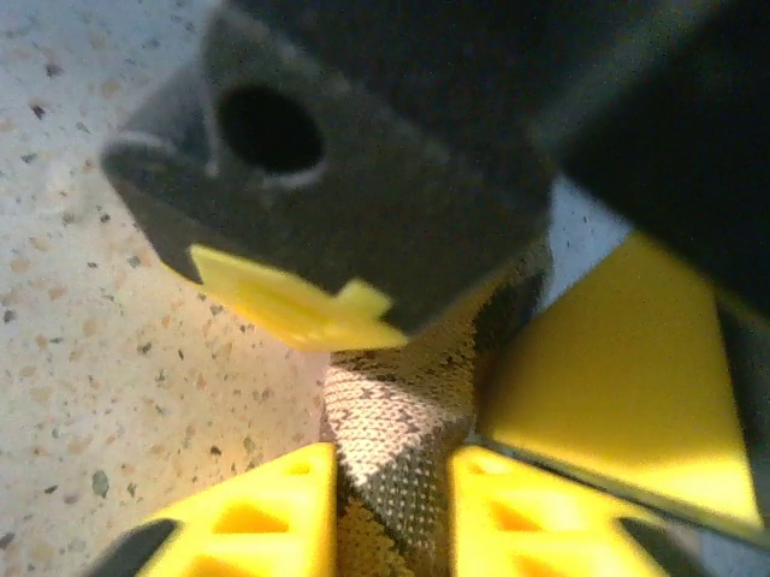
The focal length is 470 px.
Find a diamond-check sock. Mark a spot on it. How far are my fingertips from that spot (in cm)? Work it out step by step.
Where the fingertips would meet: pixel (393, 468), depth ≈ 9.3 cm
Diamond-check sock: pixel (385, 446), depth ≈ 8.5 cm
Forward = object depth - fingertip depth = 8.5 - 9.3 = -0.8 cm
Right of the fingertips ≈ -0.2 cm
Down from the fingertips ≈ -0.7 cm
Distance = √(forward² + right² + down²) = √((-0.8)² + (-0.2)² + (-0.7)²) = 1.1 cm
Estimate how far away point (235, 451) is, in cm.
9.7
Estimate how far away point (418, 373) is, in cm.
9.2
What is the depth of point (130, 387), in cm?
8.7
